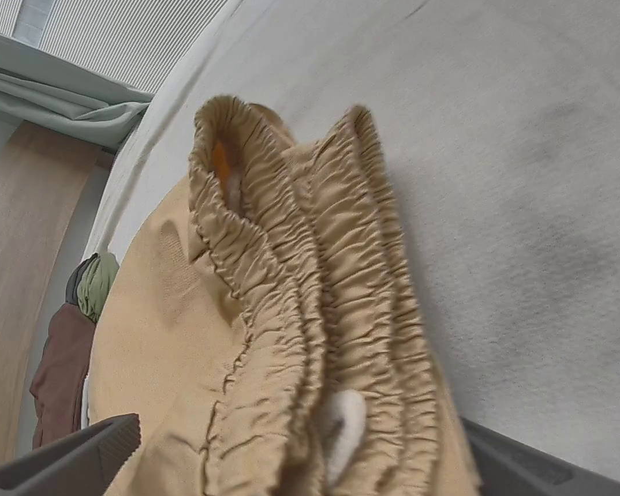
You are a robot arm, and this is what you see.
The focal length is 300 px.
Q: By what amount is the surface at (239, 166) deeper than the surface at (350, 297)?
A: About 0.021 metres.
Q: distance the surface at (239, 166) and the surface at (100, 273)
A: About 0.419 metres.
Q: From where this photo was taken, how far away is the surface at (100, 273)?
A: About 0.394 metres.
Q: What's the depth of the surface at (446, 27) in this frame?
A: About 0.117 metres.
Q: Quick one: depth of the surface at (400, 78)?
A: About 0.127 metres.
